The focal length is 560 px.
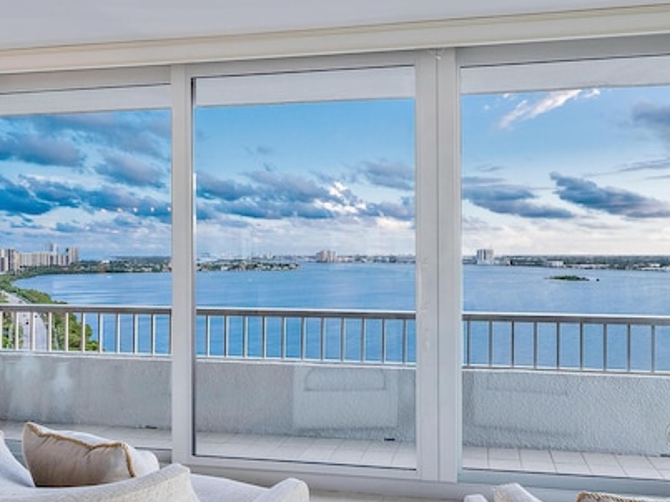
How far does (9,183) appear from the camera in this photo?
3.81 m

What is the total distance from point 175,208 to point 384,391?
1.60 metres

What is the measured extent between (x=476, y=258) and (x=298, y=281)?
1.02 m

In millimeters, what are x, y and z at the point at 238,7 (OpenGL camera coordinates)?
(-438, 1135, -2704)

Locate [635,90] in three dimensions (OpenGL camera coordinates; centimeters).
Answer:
(157, 84, -276)

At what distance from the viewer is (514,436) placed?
2989 millimetres

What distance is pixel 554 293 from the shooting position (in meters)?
2.90

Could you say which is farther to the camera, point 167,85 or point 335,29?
point 167,85

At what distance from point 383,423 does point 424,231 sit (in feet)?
3.65

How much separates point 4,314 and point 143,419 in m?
1.15

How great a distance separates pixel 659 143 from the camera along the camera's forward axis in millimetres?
2732

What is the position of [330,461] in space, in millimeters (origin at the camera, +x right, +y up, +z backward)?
(-20, -1201, -3195)

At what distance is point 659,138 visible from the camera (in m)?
2.73

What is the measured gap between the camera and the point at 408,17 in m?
2.77

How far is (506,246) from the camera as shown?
294 cm

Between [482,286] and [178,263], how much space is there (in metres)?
1.76

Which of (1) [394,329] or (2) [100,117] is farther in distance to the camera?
(2) [100,117]

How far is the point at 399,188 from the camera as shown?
3.07 metres

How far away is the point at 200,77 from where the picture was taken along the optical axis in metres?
3.35

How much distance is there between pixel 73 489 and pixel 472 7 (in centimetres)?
246

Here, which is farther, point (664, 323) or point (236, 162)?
point (236, 162)
